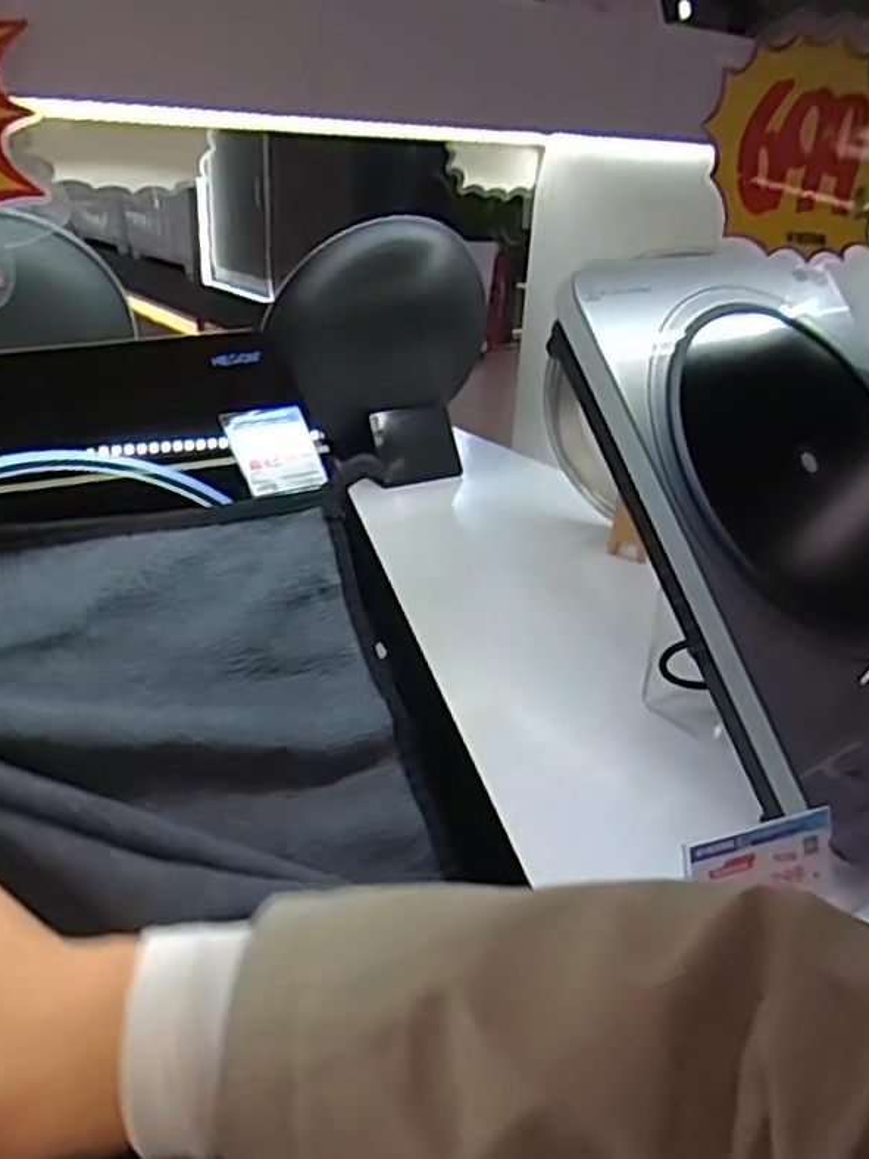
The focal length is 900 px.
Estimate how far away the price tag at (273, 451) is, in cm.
45.8
